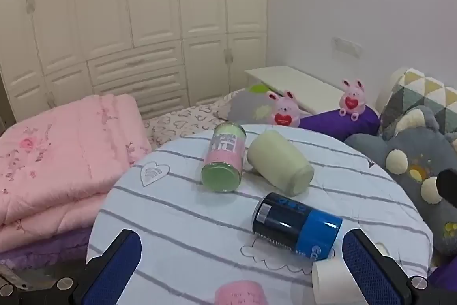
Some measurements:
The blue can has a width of 61 millimeters.
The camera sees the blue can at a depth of 284 millimeters.
